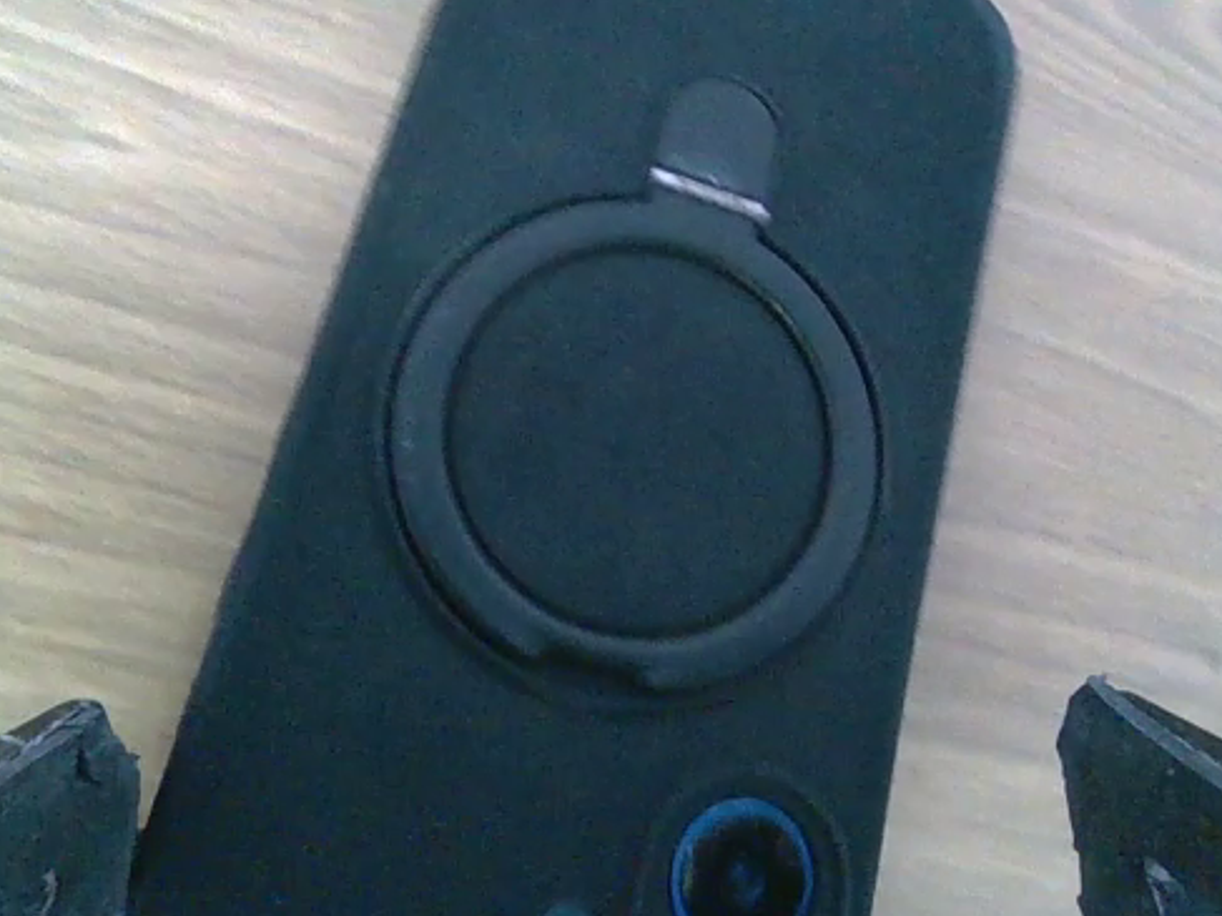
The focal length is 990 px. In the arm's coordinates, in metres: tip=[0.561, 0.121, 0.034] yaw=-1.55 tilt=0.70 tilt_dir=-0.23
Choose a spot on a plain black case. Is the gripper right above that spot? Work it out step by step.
Plain black case: pixel (382, 796)
Spot straight below the gripper: (583, 746)
Error right in the image ≈ -0.021 m
Error up in the image ≈ -0.005 m
Image right, in the arm's axes = (cos(yaw), sin(yaw)) = (cos(-1.55), sin(-1.55)) = (0.021, -1.000)
Image up, in the arm's axes = (-sin(yaw), cos(yaw)) = (1.000, 0.021)
Move = error right · image right + error up · image up = -0.021 · (0.021, -1.000) + (-0.005) · (1.000, 0.021) = (-0.005, 0.021) m
New position = tip + move = (0.561, 0.121) + (-0.005, 0.021) = (0.556, 0.142) m
Distance to move = √((-0.005)² + 0.021²) = 0.022 m
Lined up (within 0.02 m)? 0.022 ≥ 0.02, so no
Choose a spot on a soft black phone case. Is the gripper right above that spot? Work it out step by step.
Soft black phone case: pixel (573, 591)
Spot straight below the gripper: (583, 746)
Error right in the image ≈ -0.002 m
Error up in the image ≈ 0.016 m
Image right, in the arm's axes = (cos(yaw), sin(yaw)) = (cos(-1.55), sin(-1.55)) = (0.021, -1.000)
Image up, in the arm's axes = (-sin(yaw), cos(yaw)) = (1.000, 0.021)
Move = error right · image right + error up · image up = -0.002 · (0.021, -1.000) + 0.016 · (1.000, 0.021) = (0.016, 0.002) m
New position = tip + move = (0.561, 0.121) + (0.016, 0.002) = (0.577, 0.123) m
Distance to move = √(0.016² + 0.002²) = 0.016 m
Lined up (within 0.02 m)? 0.016 < 0.02, so yes
